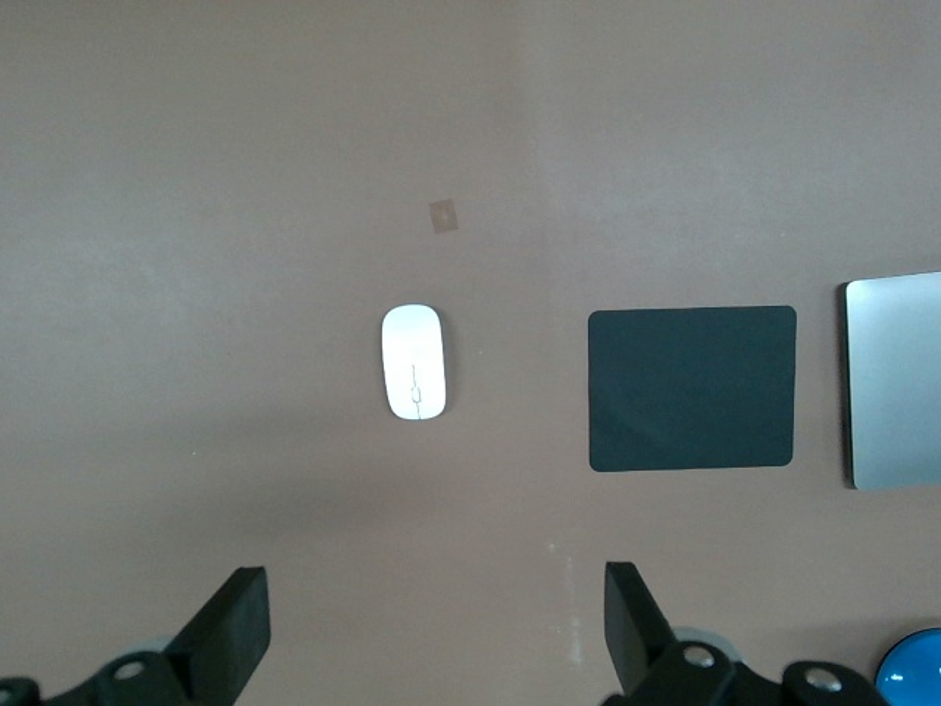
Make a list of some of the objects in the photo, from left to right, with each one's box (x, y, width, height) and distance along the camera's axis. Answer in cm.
1. white computer mouse: [382, 304, 64, 117], 55.2 cm
2. black mouse pad: [588, 306, 209, 166], 56.2 cm
3. silver laptop: [845, 274, 96, 216], 55.1 cm

